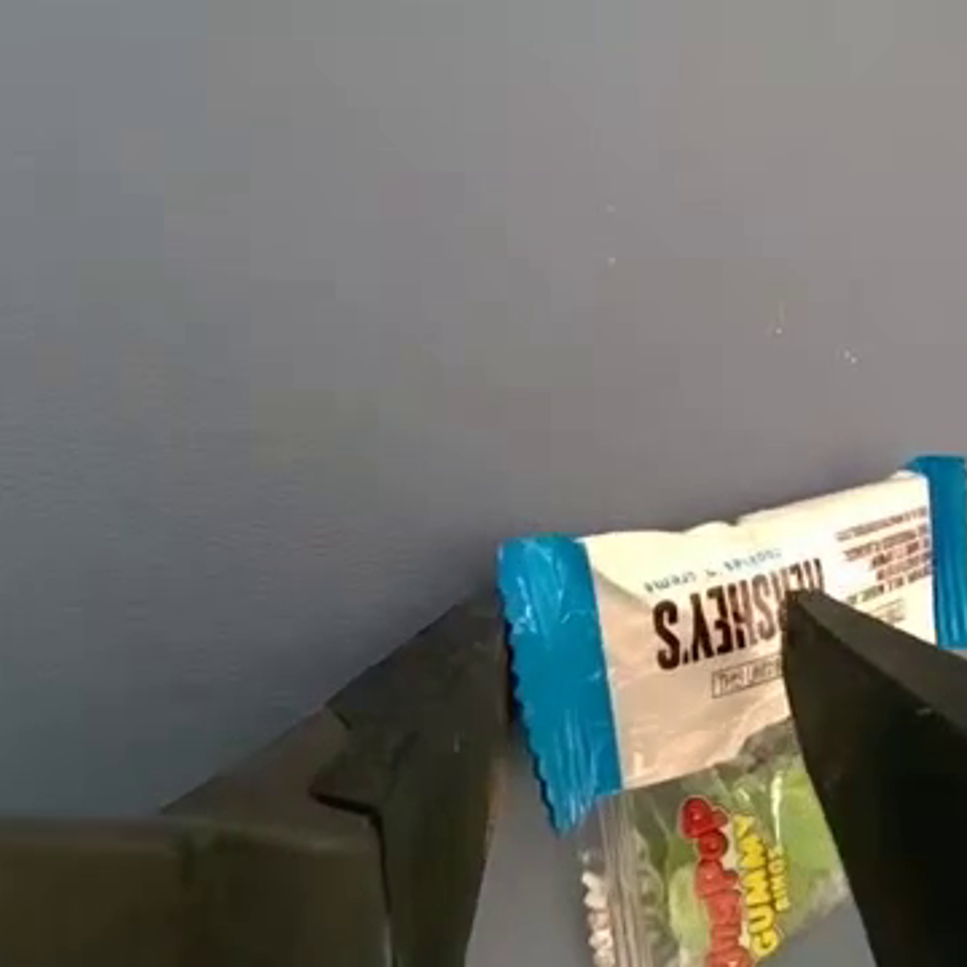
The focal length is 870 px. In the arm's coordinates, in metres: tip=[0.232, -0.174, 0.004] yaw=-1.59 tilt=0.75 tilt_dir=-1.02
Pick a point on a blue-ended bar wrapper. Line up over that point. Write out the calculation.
Blue-ended bar wrapper: at (748, 632)
Where the gripper would land: (638, 644)
Offset right in the picture ≈ 0.012 m
Offset up in the picture ≈ 0.001 m
Picture right, in the arm's axes = (cos(yaw), sin(yaw)) = (cos(-1.59), sin(-1.59)) = (-0.019, -1.000)
Picture up, in the arm's axes = (-sin(yaw), cos(yaw)) = (1.000, -0.019)
Move = offset right × picture right + offset up × picture up = 0.012 × (-0.019, -1.000) + 0.001 × (1.000, -0.019) = (0.001, -0.012) m
Goal = tip + move = (0.232, -0.174) + (0.001, -0.012) = (0.233, -0.186) m
Length of the move = √(0.001² + (-0.012)²) = 0.012 m
Lined up to begin with (within 0.02 m)? 0.012 < 0.02, so yes
